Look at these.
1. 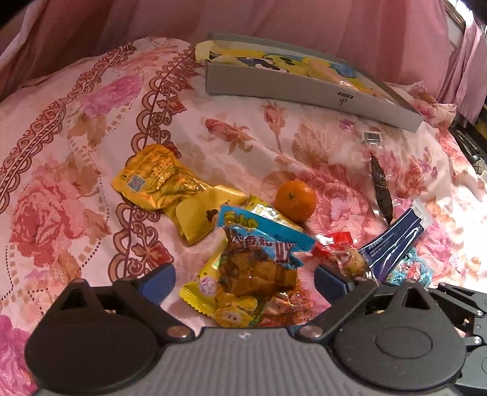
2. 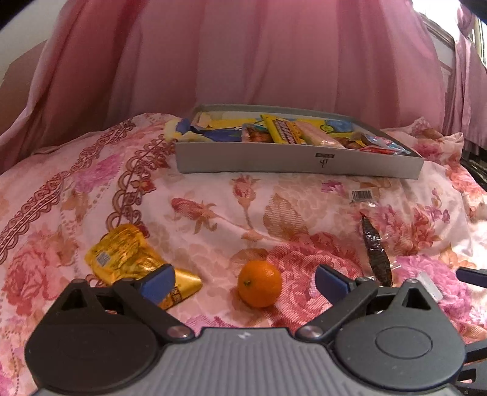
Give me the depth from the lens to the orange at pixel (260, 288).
16.4 centimeters.

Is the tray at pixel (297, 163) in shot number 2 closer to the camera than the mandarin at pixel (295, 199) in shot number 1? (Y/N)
N.

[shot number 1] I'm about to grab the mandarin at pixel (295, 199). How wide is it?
3.8 centimeters.

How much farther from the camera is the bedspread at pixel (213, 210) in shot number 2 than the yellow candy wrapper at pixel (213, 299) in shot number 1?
8.8 centimeters.

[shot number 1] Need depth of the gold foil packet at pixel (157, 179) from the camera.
17.9 centimeters.

